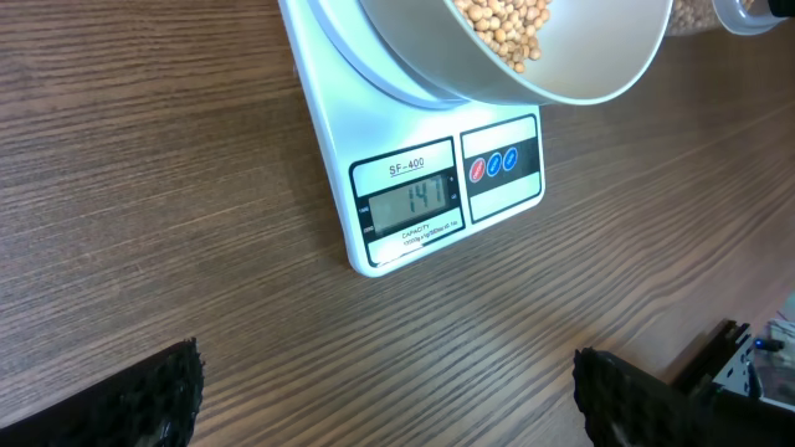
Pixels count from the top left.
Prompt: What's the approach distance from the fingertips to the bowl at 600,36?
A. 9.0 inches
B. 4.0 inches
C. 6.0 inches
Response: C

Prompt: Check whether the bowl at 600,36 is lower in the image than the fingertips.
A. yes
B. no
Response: B

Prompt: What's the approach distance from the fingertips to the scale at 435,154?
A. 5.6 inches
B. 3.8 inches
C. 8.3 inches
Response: A

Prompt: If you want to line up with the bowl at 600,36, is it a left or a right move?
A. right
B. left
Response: A

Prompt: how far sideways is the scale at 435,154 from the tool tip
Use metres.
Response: right 0.020 metres

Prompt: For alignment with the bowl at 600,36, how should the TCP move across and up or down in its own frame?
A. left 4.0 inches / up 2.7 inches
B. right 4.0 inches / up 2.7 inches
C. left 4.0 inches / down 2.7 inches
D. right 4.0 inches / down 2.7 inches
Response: B

